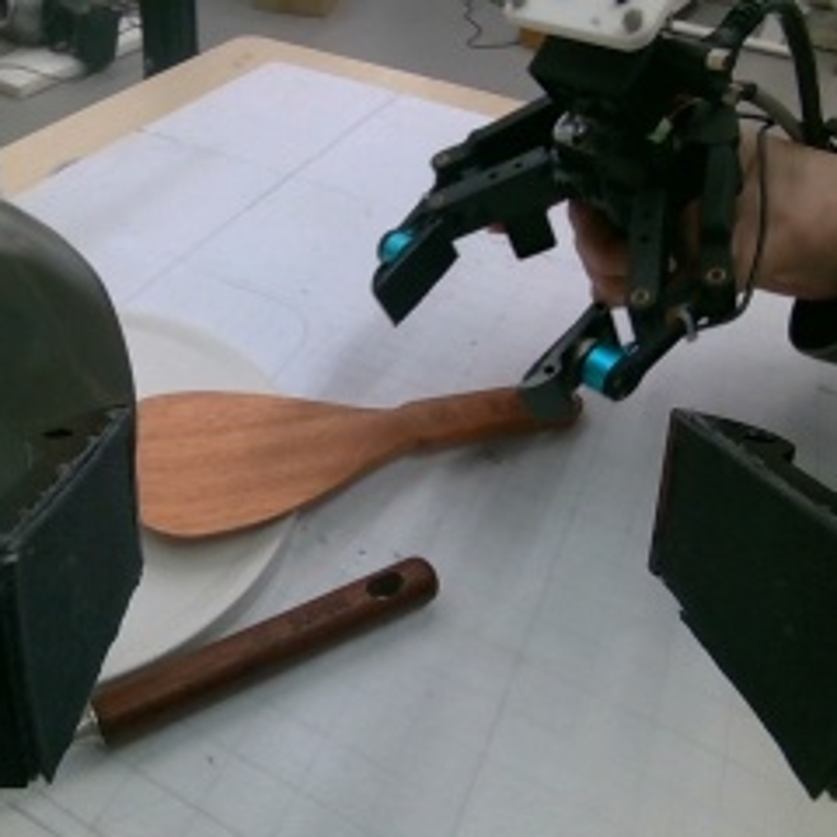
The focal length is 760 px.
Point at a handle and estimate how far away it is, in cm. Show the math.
Location: (186, 681)
Opposite edges: (100, 720), (433, 577)
Span in pixels = √((433 - 100)² + (720 - 577)²) = 362 px
Physical span ≈ 12.2 cm
Depth = focal length × physical span / span in pixels = 760 × 12.2 / 362 = 25.6 cm
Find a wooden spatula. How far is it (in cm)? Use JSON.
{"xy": [249, 455], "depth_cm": 30.6}
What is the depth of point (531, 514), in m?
0.32
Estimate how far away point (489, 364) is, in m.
0.39
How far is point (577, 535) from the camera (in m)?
0.32
